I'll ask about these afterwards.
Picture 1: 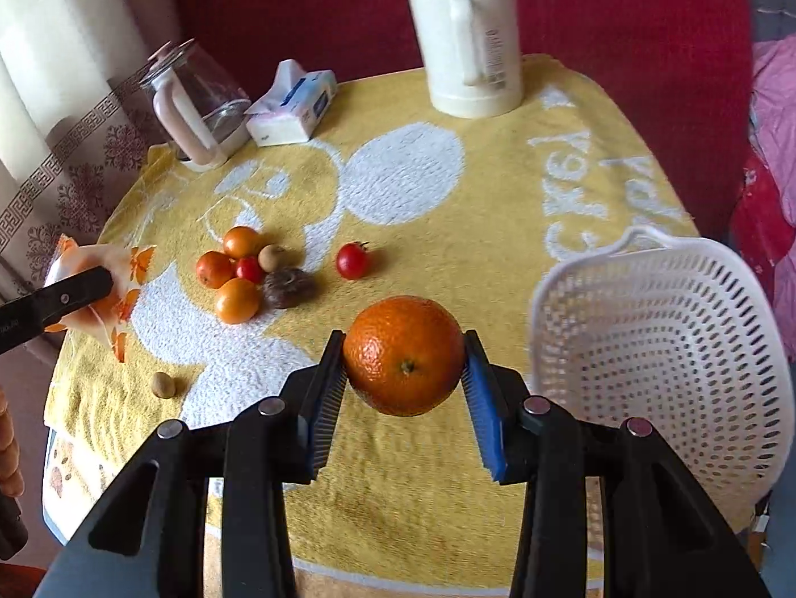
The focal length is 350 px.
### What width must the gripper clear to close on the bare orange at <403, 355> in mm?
38

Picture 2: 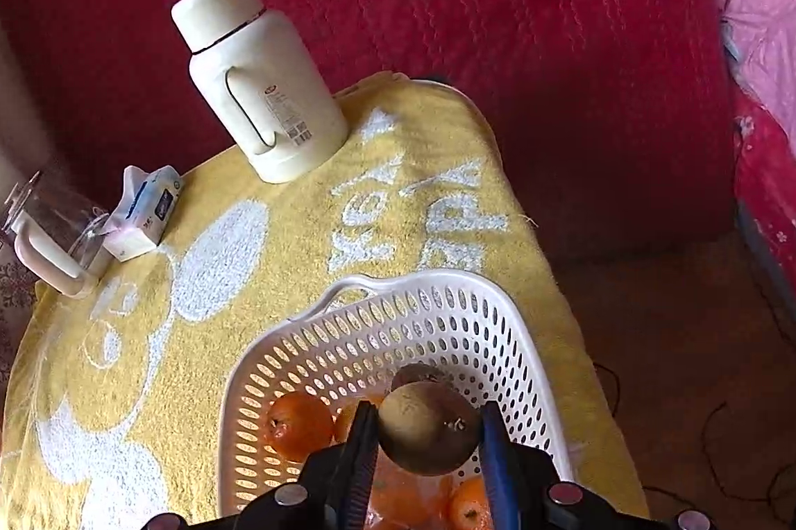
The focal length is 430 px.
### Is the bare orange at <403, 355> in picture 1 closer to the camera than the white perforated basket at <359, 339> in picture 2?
Yep.

